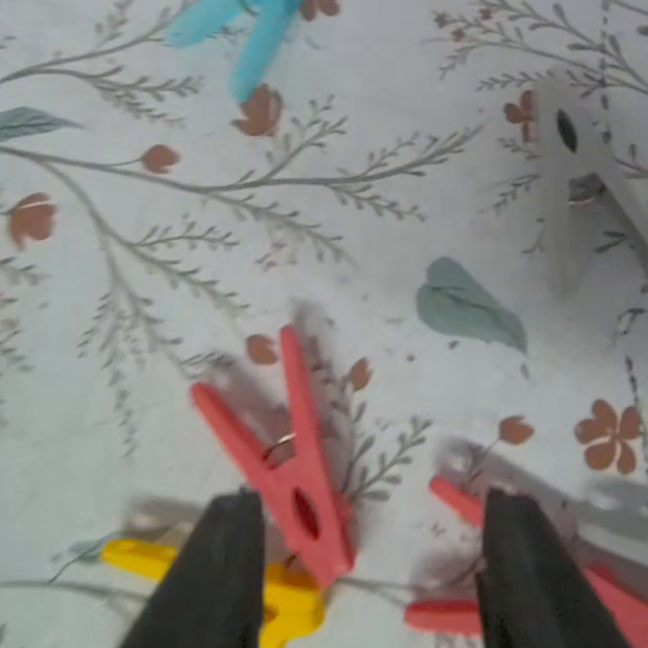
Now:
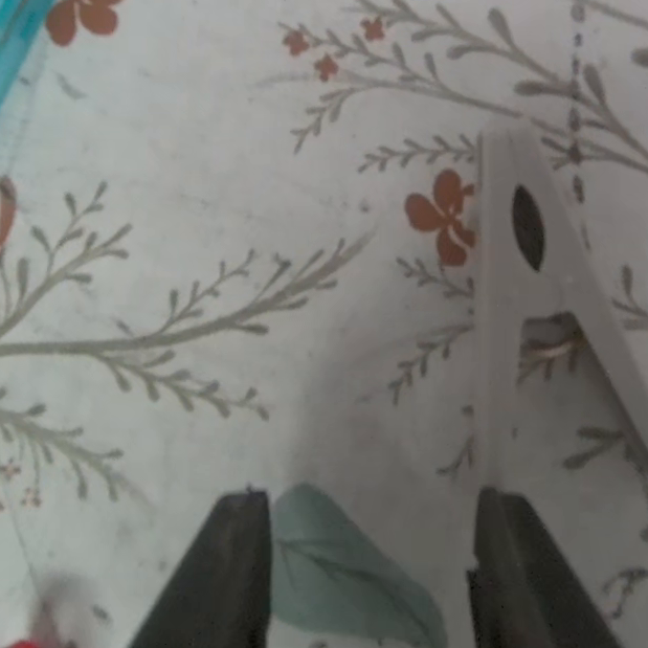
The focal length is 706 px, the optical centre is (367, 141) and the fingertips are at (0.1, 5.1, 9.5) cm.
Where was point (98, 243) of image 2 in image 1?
[329, 126]
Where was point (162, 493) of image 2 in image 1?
[364, 259]
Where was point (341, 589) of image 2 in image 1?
[467, 314]
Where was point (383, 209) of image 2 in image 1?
[491, 111]
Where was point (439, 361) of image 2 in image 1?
[522, 193]
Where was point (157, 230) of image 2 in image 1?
[362, 120]
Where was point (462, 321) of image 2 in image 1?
[536, 172]
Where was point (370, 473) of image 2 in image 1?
[483, 252]
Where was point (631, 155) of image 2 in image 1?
[636, 84]
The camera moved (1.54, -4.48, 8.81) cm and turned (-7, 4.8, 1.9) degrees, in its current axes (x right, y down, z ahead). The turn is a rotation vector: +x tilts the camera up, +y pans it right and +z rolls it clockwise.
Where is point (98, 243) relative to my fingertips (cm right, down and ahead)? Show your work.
Same point in image 1: (329, 126)
Lens distortion: small
With the camera's turn undone = (329, 126) rotated by (7, -4.8, -1.9) degrees = (267, 41)
Disparity in y = 41 − 243 = -202 px
Pixels from centre = 41 − 141 = -100 px
Depth = (focal length × move down − pixels from centre × move ahead) ÷ disparity = (706 × (-4.48) − (-100) × 8.81) ÷ (-202) = (-3162.88 − (-881)) ÷ (-202) = -2281.88 ÷ (-202) = 11.3 cm
Right of the camera = (x − centre x) × depth ÷ focal length = (98 − 367) × 11.3 ÷ 706 = -4.3 cm
Down from the camera = (y − centre y) × depth ÷ focal length = (243 − 141) × 11.3 ÷ 706 = 1.6 cm
From the fingertips = (right, down, depth) − fingertips = (-4.3, 1.6, 11.3) − (0.1, 5.1, 9.5) = (-4.4, -3.5, 1.8) cm
Between the fingers? no
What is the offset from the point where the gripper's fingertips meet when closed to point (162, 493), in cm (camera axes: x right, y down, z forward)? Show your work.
Same point in image 1: (364, 259)
Lens distortion: small
With the camera's turn undone = (364, 259) rotated by (7, -4.8, -1.9) degrees = (308, 173)
Disparity in y = 173 − 493 = -320 px
Pixels from centre = 173 − 141 = 32 px
Depth = (focal length × move down − pixels from centre × move ahead) ÷ disparity = (706 × (-4.48) − 32 × 8.81) ÷ (-320) = (-3162.88 − 281.92) ÷ (-320) = -3444.8 ÷ (-320) = 10.8 cm
Right of the camera ≈ -3.1 cm
Down from the camera ≈ 5.0 cm
From the fingertips = (right, down, depth) − fingertips = (-3.1, 5.0, 10.8) − (0.1, 5.1, 9.5) = (-3.2, -0.1, 1.3) cm
Between the fingers? maybe
